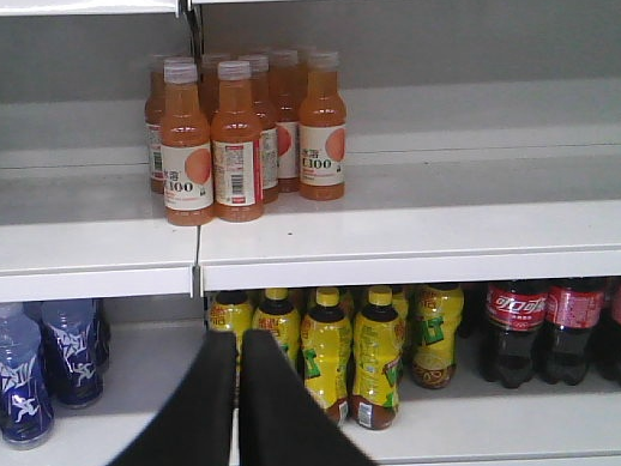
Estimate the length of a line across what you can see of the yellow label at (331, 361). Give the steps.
Actual size ≈ 5.6 cm
Endpoints: (305, 361), (347, 361)
Apparent size = 347 - 305 = 42 px
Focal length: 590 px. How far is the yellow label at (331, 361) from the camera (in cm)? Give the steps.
Depth = focal length × actual size / apparent size = 590 × 5.6 / 42 = 78.7 cm
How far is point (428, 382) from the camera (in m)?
0.897
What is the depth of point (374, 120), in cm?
95.9
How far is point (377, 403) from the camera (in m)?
0.810
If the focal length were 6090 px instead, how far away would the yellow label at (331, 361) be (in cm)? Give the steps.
Depth = focal length × actual size / apparent size = 6090 × 5.6 / 42 = 812.0 cm
